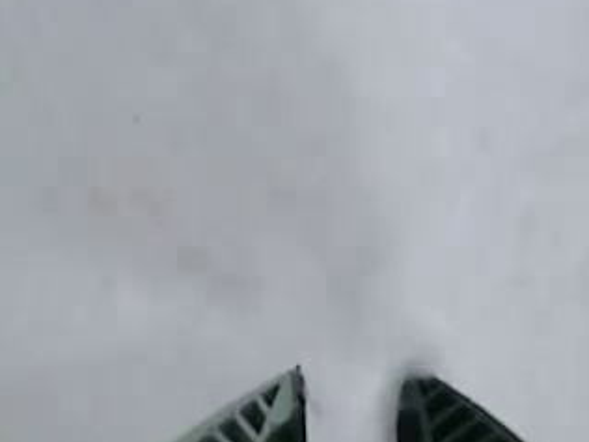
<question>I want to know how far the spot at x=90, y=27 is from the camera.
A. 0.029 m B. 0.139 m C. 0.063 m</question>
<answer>B. 0.139 m</answer>
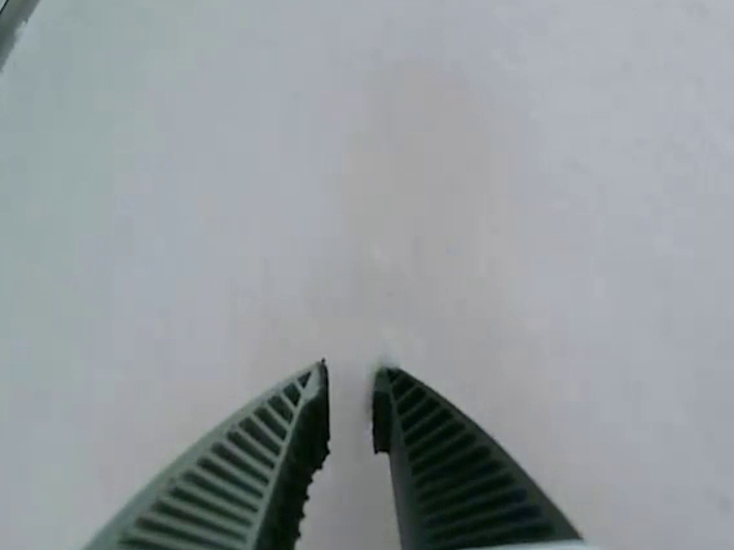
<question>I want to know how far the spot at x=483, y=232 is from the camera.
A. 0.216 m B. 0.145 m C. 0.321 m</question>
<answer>B. 0.145 m</answer>
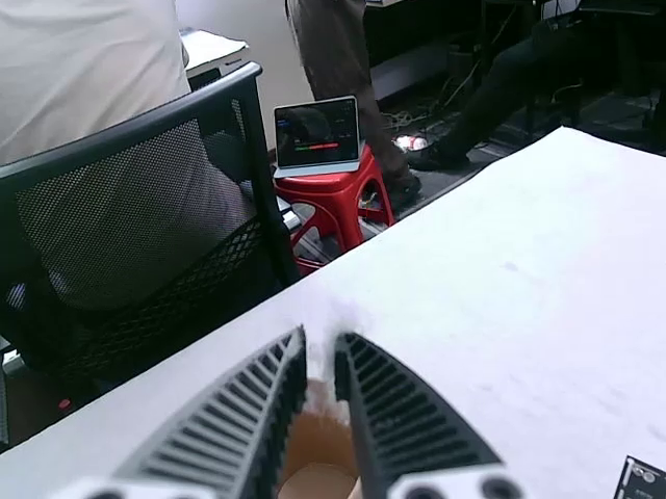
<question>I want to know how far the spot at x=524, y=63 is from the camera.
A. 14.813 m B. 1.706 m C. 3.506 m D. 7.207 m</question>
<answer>B. 1.706 m</answer>
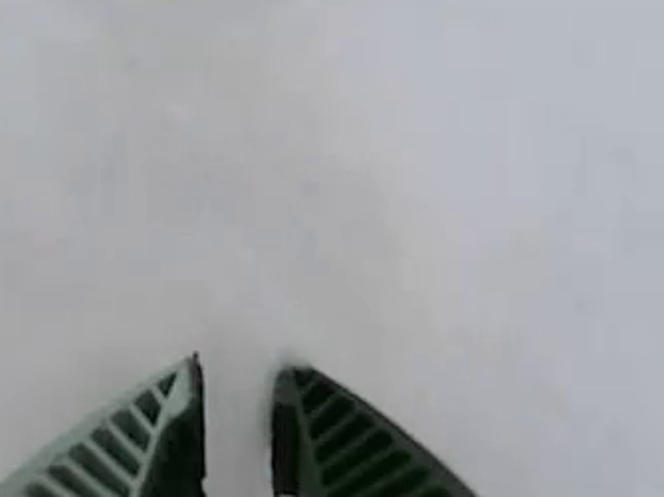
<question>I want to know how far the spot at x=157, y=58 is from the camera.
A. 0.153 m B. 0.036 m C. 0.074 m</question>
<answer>A. 0.153 m</answer>
